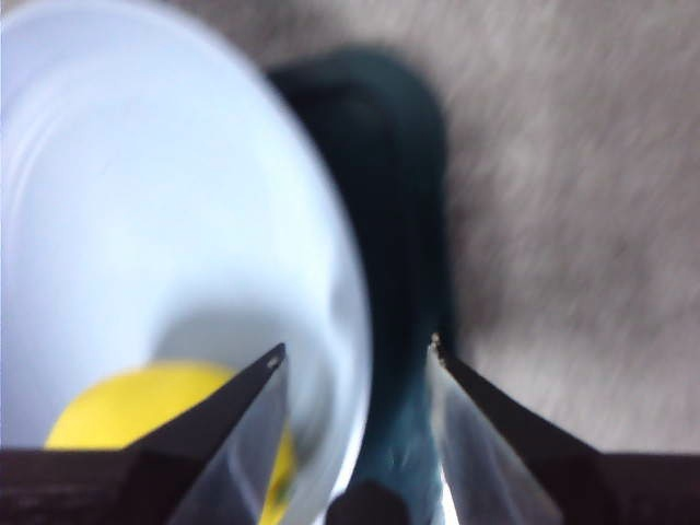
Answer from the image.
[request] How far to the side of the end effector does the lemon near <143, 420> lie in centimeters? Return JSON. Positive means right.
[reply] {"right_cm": -5.8}
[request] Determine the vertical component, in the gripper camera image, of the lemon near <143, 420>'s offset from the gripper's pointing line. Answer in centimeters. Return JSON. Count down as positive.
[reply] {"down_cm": 1.5}
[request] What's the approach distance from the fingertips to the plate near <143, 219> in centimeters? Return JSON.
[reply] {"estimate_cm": 6.1}
